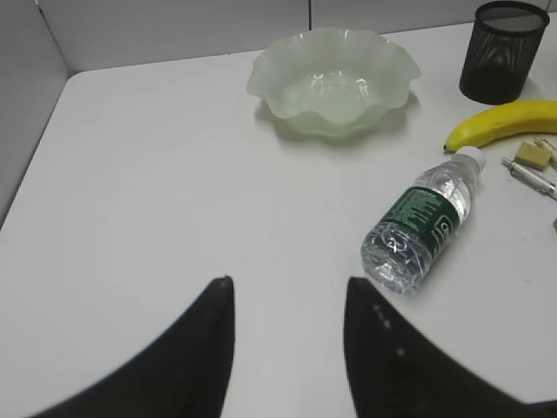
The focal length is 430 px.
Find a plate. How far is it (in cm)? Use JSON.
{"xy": [335, 78], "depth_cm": 62.0}
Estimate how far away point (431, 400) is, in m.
0.065
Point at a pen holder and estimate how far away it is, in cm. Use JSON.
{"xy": [500, 48], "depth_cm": 50.6}
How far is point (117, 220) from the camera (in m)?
0.474
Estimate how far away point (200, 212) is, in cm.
47.3
